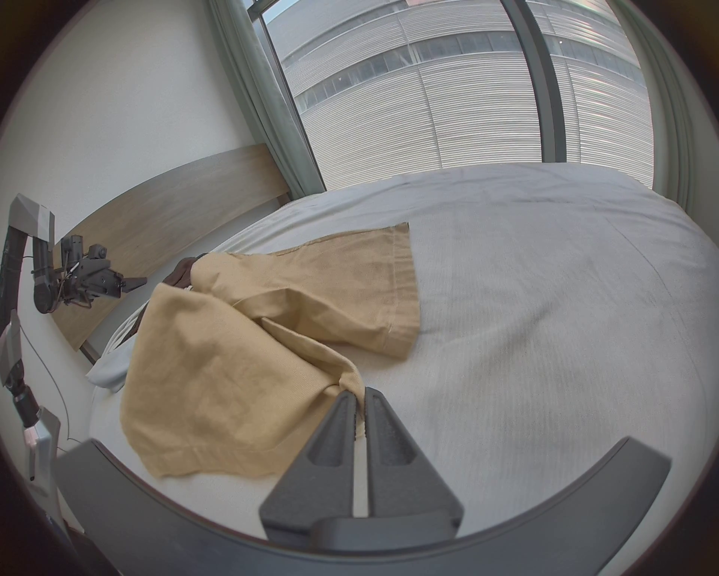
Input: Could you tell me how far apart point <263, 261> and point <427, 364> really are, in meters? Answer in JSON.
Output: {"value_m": 0.365}
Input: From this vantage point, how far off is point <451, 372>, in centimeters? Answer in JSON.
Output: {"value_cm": 10.4}
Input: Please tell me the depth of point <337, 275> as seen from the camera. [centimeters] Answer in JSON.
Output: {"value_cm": 23.1}
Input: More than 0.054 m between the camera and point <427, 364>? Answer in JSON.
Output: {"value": true}
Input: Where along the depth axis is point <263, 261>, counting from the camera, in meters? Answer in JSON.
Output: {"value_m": 0.370}
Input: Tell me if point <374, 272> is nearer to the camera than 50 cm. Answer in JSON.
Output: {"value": true}
